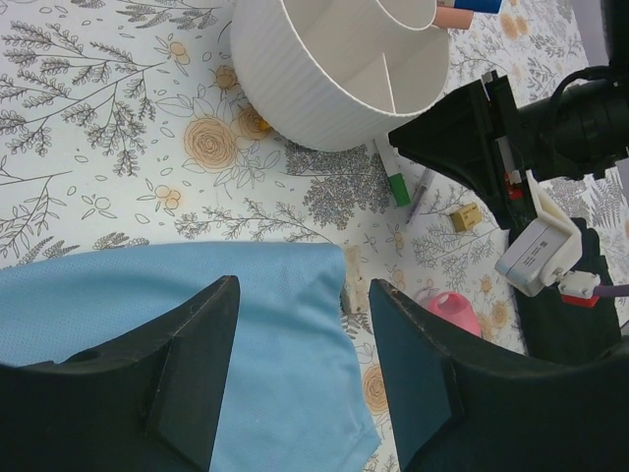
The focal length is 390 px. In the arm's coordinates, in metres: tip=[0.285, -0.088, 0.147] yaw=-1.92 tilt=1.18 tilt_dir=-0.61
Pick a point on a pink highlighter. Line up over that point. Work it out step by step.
Pink highlighter: at (448, 305)
Going straight down, the gripper lands at: (201, 303)
Error right in the image ≈ 0.212 m
Error up in the image ≈ 0.006 m
Image right, in the arm's axes = (cos(yaw), sin(yaw)) = (cos(-1.92), sin(-1.92)) = (-0.342, -0.940)
Image up, in the arm's axes = (-sin(yaw), cos(yaw)) = (0.940, -0.342)
Move = error right · image right + error up · image up = 0.212 · (-0.342, -0.940) + 0.006 · (0.940, -0.342) = (-0.067, -0.201) m
Target = tip + move = (0.285, -0.088) + (-0.067, -0.201) = (0.218, -0.289) m
Length of the move = √((-0.067)² + (-0.201)²) = 0.212 m
Lined up before the move (within 0.02 m)? 0.212 ≥ 0.02, so no
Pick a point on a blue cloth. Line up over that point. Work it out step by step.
Blue cloth: at (296, 415)
Going straight down, the gripper lands at: (201, 303)
Error right in the image ≈ 0.062 m
Error up in the image ≈ -0.072 m
Image right, in the arm's axes = (cos(yaw), sin(yaw)) = (cos(-1.92), sin(-1.92)) = (-0.342, -0.940)
Image up, in the arm's axes = (-sin(yaw), cos(yaw)) = (0.940, -0.342)
Move = error right · image right + error up · image up = 0.062 · (-0.342, -0.940) + (-0.072) · (0.940, -0.342) = (-0.089, -0.034) m
Target = tip + move = (0.285, -0.088) + (-0.089, -0.034) = (0.196, -0.122) m
Length of the move = √((-0.089)² + (-0.034)²) = 0.095 m
Lined up before the move (within 0.02 m)? 0.095 ≥ 0.02, so no
